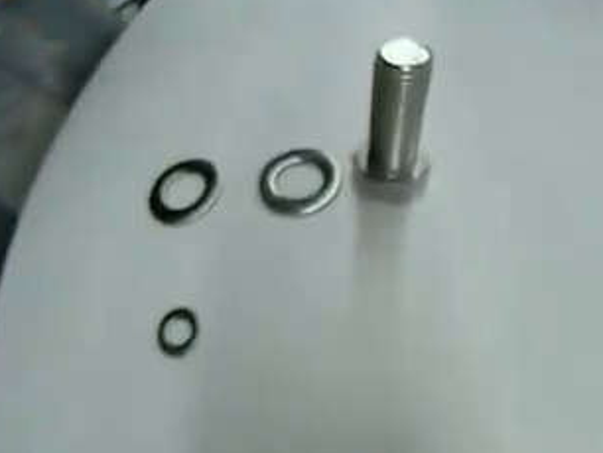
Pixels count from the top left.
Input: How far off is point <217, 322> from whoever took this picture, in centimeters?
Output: I'd estimate 15.6 cm.
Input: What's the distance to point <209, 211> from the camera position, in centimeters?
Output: I'd say 18.5 cm.
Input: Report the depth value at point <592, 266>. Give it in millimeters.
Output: Somewhere near 147 mm.
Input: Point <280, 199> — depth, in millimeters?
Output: The camera is 181 mm from point <280, 199>.
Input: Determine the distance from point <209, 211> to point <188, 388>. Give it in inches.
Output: My estimate is 3.0 in.
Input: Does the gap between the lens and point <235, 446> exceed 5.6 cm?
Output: Yes.
